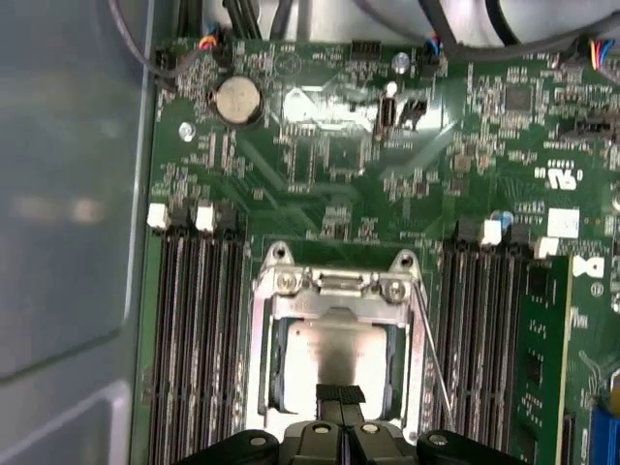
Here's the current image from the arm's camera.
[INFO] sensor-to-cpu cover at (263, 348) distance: 0.170 m.
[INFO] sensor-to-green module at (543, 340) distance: 0.143 m.
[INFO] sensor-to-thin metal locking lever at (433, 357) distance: 0.165 m.
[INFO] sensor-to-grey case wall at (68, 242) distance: 0.129 m.
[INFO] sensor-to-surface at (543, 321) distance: 0.144 m.
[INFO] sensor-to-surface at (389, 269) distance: 0.167 m.
